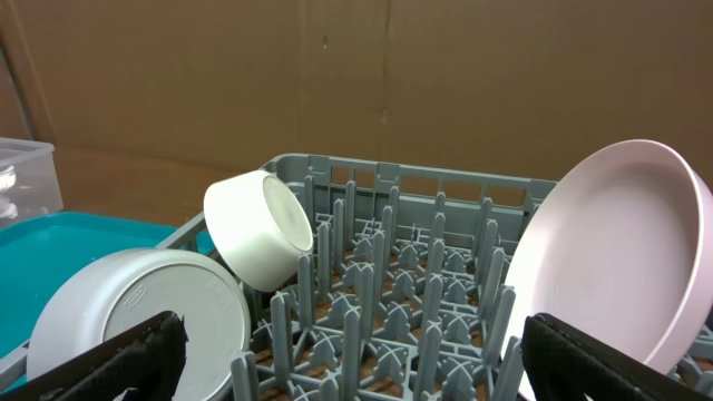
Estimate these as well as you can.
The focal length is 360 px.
side offset from the fingertips to the grey rack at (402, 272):
2.0 inches to the right.
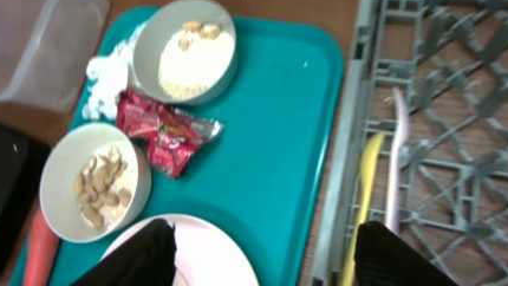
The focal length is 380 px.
side offset from the fingertips to the round grey-white bowl at (187, 8):
3.5 inches to the left.
